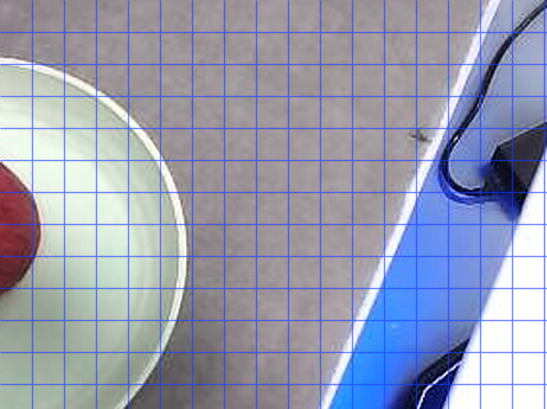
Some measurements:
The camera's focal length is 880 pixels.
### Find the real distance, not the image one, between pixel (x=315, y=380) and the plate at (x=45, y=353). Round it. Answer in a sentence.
My estimate is 12 centimeters.

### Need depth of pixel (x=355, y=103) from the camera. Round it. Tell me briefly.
Approximately 44 centimeters.

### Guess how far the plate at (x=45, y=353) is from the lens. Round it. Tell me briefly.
About 40 centimeters.

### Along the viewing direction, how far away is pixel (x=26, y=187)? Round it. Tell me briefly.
Roughly 42 centimeters from the viewpoint.

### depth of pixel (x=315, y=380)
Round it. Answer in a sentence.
It's about 39 centimeters away.

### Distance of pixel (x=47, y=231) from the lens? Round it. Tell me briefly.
Depth: 42 centimeters.

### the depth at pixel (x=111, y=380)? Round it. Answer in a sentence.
The camera is 39 centimeters from pixel (x=111, y=380).

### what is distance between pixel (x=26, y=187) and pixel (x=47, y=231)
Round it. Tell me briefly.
~2 centimeters

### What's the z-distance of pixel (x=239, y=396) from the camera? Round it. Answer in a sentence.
That's 39 centimeters.

